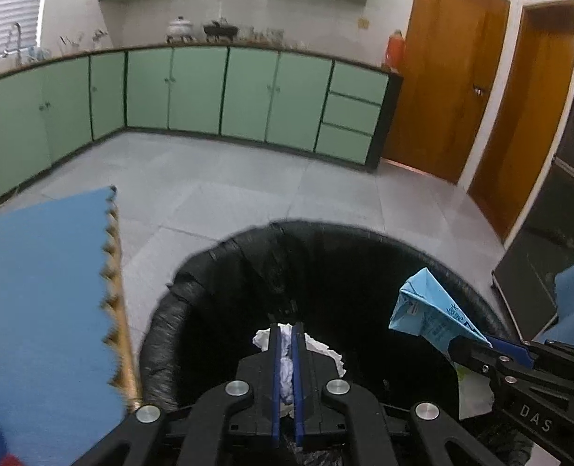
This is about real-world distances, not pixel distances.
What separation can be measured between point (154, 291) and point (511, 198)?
2.172 m

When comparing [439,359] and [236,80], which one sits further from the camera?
[236,80]

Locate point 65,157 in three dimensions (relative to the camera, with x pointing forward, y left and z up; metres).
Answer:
(1.563, 1.581, 0.586)

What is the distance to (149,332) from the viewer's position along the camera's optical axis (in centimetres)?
16.7

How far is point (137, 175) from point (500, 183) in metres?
2.468

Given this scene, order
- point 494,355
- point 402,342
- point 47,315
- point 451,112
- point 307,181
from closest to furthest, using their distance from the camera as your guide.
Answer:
1. point 494,355
2. point 47,315
3. point 402,342
4. point 307,181
5. point 451,112

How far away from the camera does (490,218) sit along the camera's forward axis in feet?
5.776

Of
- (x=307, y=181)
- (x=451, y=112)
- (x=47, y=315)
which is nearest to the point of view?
(x=47, y=315)

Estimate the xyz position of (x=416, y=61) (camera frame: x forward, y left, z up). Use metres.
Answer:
(1.785, -1.004, 1.364)

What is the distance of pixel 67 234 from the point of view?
0.256 meters

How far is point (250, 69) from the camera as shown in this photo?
1.675 metres

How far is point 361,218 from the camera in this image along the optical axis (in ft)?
4.581

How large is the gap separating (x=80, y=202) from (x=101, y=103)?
1.982m

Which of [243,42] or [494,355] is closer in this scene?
[494,355]

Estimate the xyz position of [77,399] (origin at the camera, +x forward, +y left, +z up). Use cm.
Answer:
(13.0, 14.2, -10.8)

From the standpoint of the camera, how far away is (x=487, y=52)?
1552mm

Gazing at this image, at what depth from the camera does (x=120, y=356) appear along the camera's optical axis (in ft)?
0.567

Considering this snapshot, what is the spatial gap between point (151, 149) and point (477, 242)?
7.194ft

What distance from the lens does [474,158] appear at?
202.5 cm

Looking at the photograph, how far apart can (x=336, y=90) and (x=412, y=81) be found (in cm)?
76.8

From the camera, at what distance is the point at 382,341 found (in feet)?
1.045

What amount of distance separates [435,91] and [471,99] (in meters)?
0.330

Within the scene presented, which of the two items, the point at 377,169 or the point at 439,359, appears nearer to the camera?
the point at 439,359
